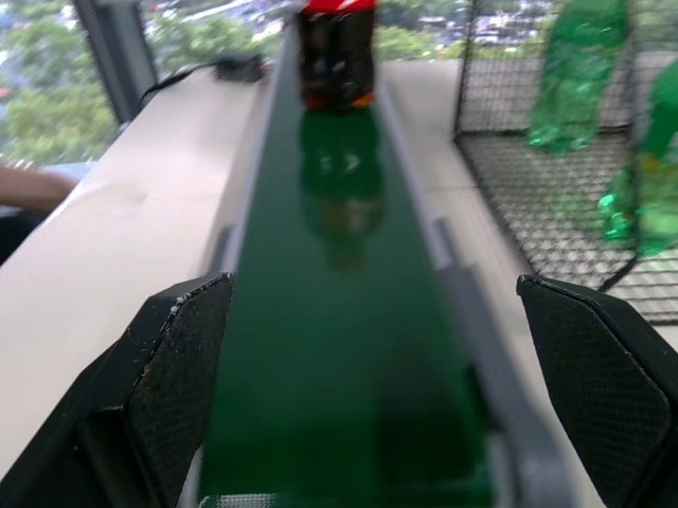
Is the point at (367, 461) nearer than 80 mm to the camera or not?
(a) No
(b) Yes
a
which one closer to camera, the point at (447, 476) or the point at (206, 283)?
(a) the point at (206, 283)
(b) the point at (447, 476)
a
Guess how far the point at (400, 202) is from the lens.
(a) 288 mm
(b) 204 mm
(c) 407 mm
b
